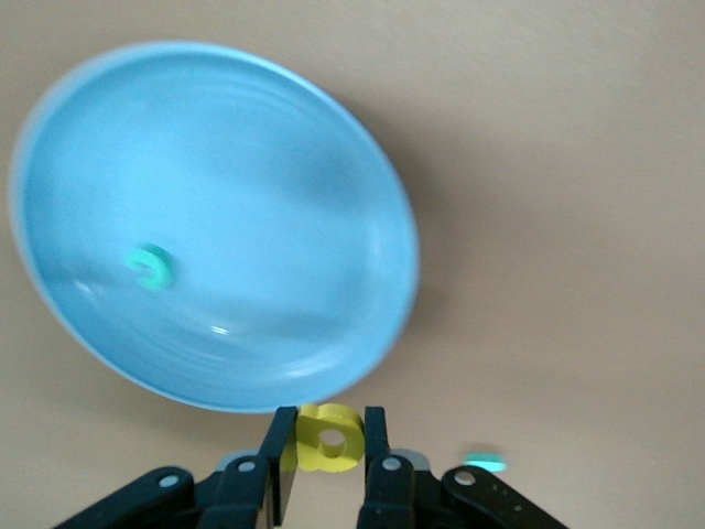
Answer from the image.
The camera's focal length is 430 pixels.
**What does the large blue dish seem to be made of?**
It seems to be made of smooth, slightly shiny plastic.

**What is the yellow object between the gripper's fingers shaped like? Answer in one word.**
Flower

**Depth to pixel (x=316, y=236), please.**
About 22.6 cm.

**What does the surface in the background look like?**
It is a plain beige surface with soft shadows on it.

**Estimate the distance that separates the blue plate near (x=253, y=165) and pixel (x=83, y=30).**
That's roughly 9.4 cm.

